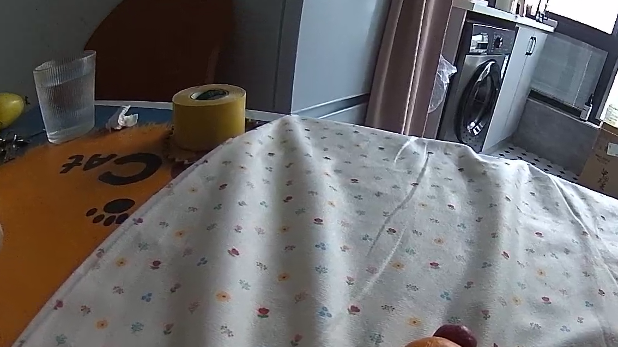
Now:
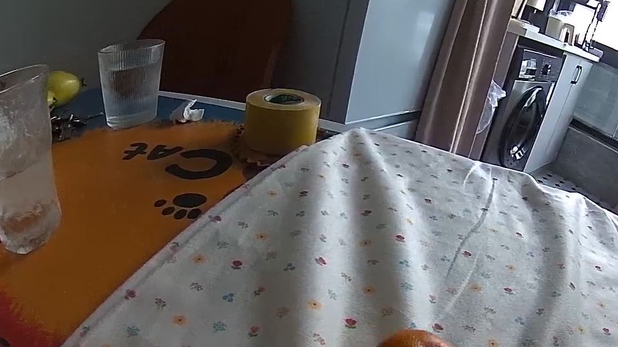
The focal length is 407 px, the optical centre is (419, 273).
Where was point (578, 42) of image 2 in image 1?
[530, 13]
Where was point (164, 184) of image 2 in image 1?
[97, 193]
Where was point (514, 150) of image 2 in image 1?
[471, 125]
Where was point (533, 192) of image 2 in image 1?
[470, 162]
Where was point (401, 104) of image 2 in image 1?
[349, 88]
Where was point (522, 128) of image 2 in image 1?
[478, 103]
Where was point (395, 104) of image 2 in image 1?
[343, 89]
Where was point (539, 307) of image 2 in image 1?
[468, 280]
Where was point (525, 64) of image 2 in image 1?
[476, 38]
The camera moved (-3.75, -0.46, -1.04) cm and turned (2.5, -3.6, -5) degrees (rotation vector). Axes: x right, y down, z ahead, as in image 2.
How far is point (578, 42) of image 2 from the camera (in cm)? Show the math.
Match in image 1: (530, 13)
Lens distortion: too large to triangulate
Estimated depth ~ 211.7 cm
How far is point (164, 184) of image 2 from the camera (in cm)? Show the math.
Match in image 1: (97, 193)
Lens distortion: too large to triangulate
Estimated depth ~ 30.2 cm
